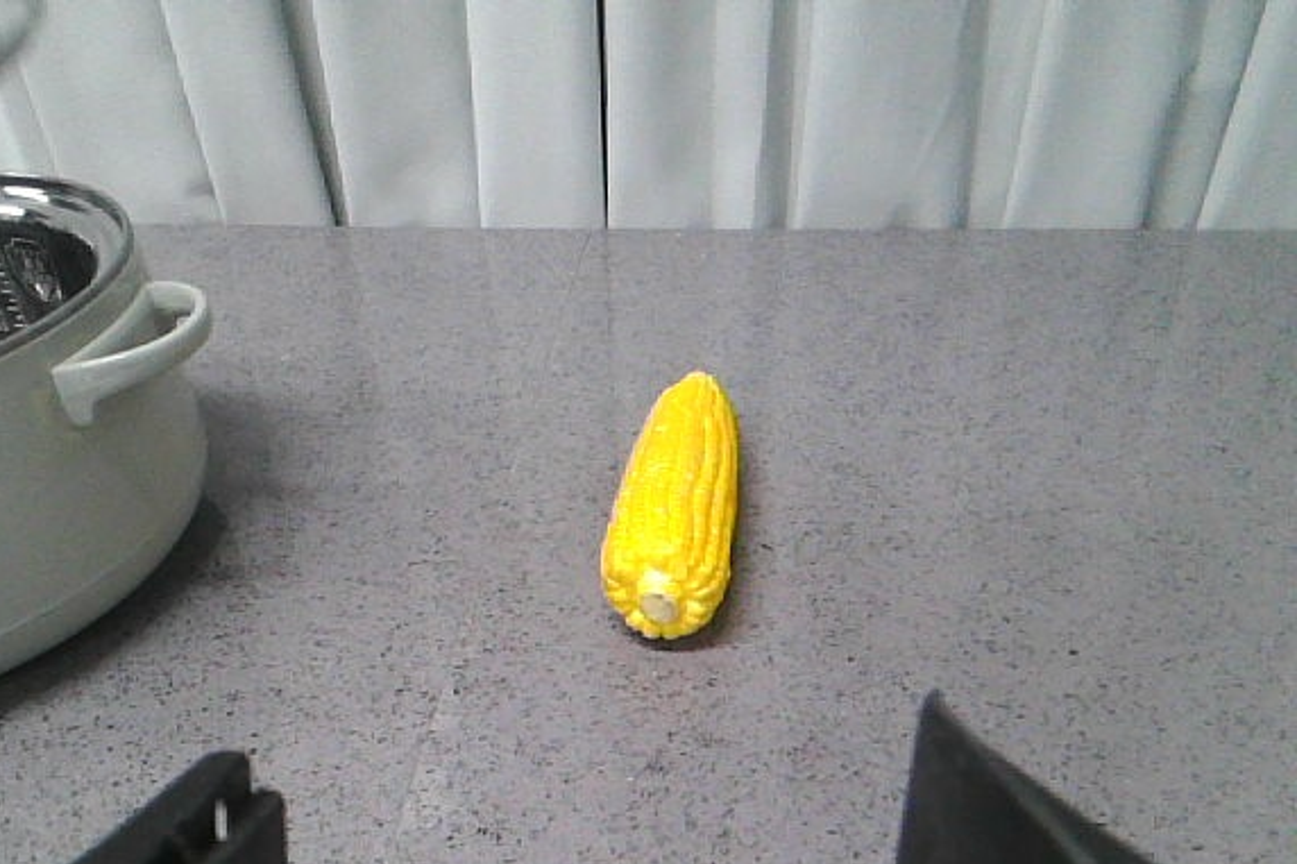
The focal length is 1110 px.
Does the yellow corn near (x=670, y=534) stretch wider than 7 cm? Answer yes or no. no
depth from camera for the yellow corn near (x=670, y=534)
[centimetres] ~42.3 cm
